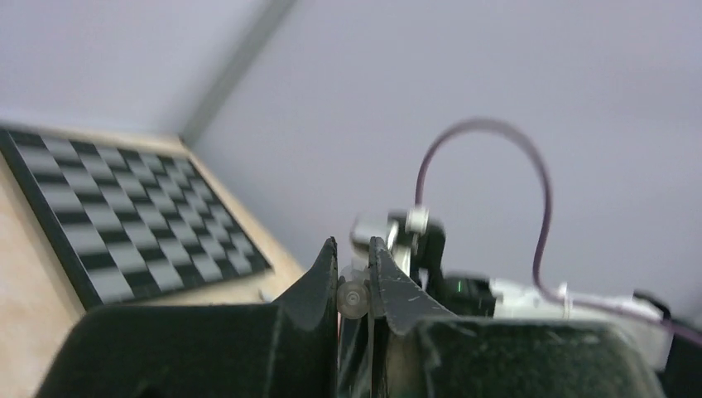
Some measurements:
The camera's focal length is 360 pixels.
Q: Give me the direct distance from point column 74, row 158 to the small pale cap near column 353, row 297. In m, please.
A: Straight line: 0.589 m.
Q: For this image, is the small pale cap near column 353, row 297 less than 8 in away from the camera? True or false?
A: True
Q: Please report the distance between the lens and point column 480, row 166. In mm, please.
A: 723 mm or so.
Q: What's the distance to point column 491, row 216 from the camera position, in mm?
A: About 727 mm.
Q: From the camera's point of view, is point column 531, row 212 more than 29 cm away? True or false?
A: True
